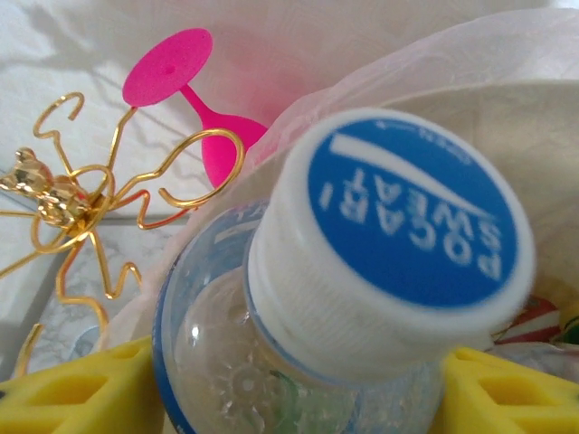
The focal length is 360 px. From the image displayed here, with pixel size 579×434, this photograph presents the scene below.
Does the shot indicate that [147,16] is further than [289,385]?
Yes

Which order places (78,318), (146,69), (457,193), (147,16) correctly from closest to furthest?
1. (457,193)
2. (146,69)
3. (147,16)
4. (78,318)

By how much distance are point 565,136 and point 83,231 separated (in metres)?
0.262

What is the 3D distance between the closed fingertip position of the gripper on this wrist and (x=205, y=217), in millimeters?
92

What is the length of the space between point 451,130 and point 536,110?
1.27 inches

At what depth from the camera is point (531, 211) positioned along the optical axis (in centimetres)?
19.0

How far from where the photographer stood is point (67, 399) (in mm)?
70

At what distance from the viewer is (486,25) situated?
14.0 cm

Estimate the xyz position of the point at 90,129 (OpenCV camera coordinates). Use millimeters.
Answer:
(-247, -112, 439)

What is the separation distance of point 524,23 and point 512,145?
50mm

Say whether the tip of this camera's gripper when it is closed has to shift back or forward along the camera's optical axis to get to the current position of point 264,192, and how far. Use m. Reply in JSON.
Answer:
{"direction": "forward", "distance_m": 0.079}

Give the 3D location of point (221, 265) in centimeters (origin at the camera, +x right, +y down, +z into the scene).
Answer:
(-1.5, 1.0, 7.9)

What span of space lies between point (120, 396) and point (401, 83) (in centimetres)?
15.1

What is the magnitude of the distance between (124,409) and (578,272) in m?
0.240

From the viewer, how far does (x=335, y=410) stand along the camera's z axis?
6.8 centimetres

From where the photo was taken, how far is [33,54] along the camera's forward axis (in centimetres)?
34.1

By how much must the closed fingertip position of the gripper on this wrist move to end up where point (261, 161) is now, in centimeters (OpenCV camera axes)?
(-1.4, -6.4, 7.6)

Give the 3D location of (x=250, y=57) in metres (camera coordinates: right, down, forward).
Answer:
(-0.033, -0.137, 0.299)

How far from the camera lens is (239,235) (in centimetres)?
8.1

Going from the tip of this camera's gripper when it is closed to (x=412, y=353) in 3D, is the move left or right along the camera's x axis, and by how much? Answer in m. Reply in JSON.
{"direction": "right", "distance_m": 0.017}

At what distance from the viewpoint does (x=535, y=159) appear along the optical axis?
162 millimetres

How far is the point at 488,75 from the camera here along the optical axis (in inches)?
5.49

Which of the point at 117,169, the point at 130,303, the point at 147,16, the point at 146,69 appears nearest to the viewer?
the point at 130,303

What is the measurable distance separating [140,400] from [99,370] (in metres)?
0.011

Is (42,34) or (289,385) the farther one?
(42,34)

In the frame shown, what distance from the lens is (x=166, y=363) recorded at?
7.3 centimetres

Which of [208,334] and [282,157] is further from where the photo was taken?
[282,157]
